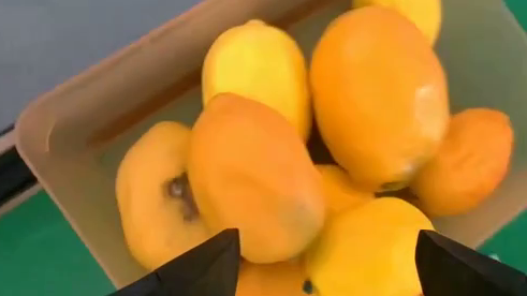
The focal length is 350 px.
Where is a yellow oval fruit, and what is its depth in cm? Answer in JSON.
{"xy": [460, 176], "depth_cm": 20.0}
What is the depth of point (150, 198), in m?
0.171
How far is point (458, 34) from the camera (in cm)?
23.4
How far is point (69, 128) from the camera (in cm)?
18.6
